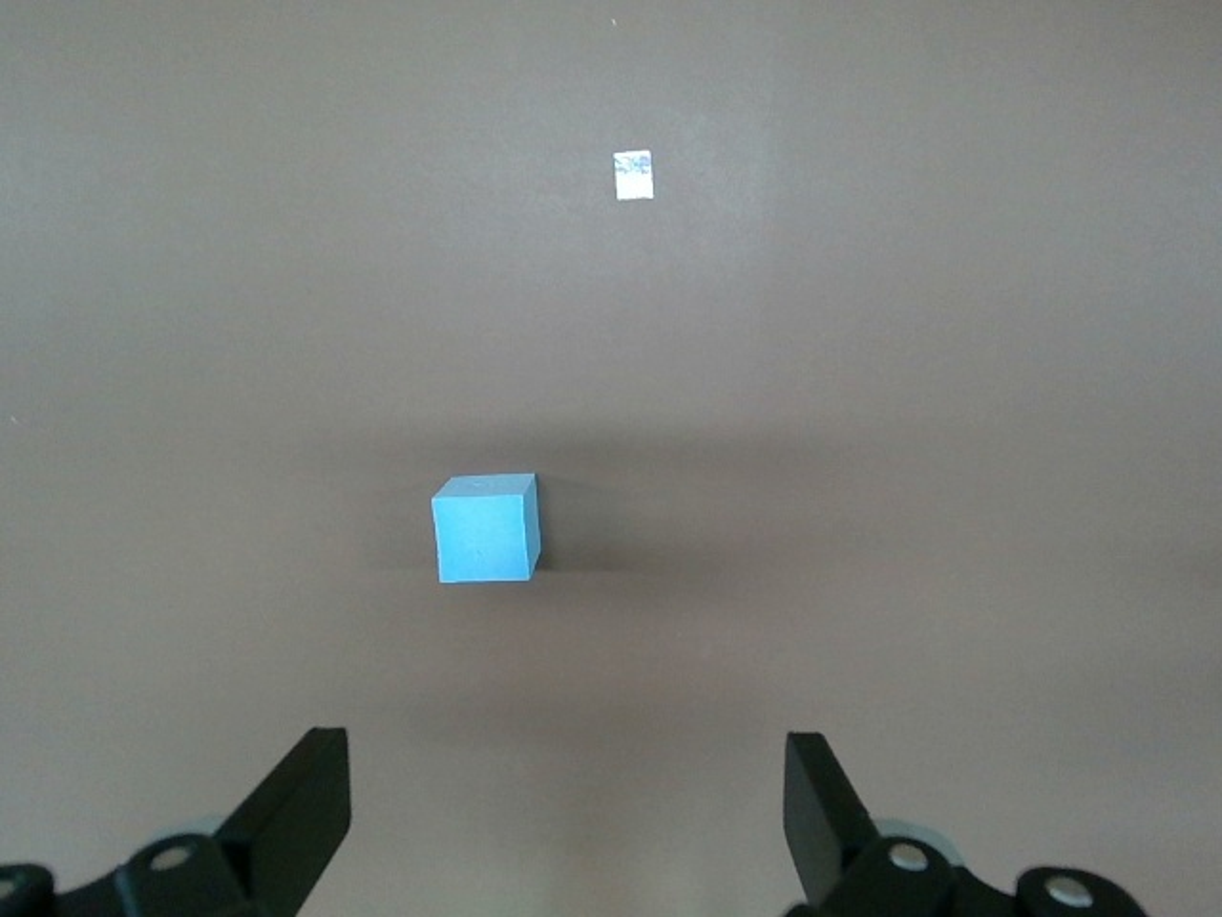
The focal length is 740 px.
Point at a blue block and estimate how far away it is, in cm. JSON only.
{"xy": [485, 514], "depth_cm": 48.6}
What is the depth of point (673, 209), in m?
0.496
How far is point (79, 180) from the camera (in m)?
0.496
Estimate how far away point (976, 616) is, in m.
0.563
